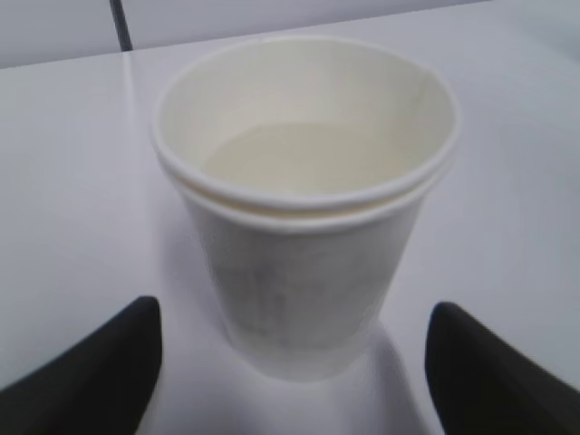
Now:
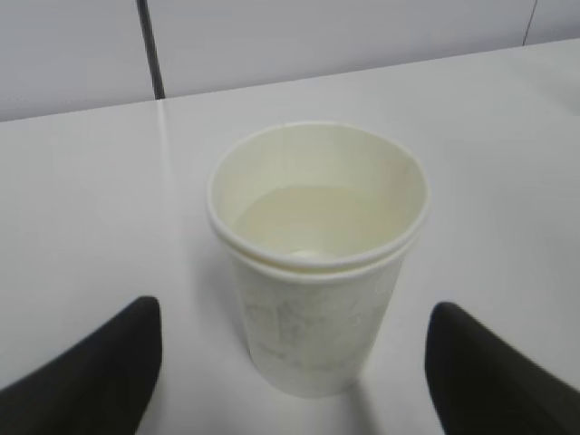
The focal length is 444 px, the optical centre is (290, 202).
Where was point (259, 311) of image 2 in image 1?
[232, 275]
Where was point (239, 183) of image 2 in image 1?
[205, 115]
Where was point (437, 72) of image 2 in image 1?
[434, 22]
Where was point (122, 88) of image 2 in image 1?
[82, 39]
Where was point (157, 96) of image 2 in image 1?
[122, 49]
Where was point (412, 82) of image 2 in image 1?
[408, 32]
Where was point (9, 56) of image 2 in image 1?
out of view
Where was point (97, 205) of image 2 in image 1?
[48, 165]
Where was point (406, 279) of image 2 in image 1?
[410, 241]
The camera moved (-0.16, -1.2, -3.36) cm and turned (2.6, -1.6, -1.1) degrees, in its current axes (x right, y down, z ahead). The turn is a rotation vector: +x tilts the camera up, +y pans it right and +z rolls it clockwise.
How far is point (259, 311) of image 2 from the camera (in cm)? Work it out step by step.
In image 1: (232, 275)
Lens distortion: small
Without the rotation = (232, 275) rotated by (-2.6, 1.6, 1.1) degrees = (243, 295)
Disparity in x = 243 - 259 = -16 px
Pixels from centre = 243 - 290 = -47 px
Depth = (focal length * move right - pixels from centre * move ahead) / disparity = (444 * (-0.16) - (-47) * (-3.36)) / (-16) = (-71.04 - 157.92) / (-16) = -228.96 / (-16) = 14.3 cm
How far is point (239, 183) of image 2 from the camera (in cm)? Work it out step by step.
In image 1: (205, 115)
Lens distortion: small
Without the rotation = (205, 115) rotated by (-2.6, 1.6, 1.1) degrees = (220, 135)
Disparity in y = 135 - 183 = -48 px
Pixels from centre = 135 - 202 = -67 px
Depth = (focal length * move down - pixels from centre * move ahead) / disparity = (444 * (-1.2) - (-67) * (-3.36)) / (-48) = (-532.8 - 225.12) / (-48) = -757.92 / (-48) = 15.8 cm
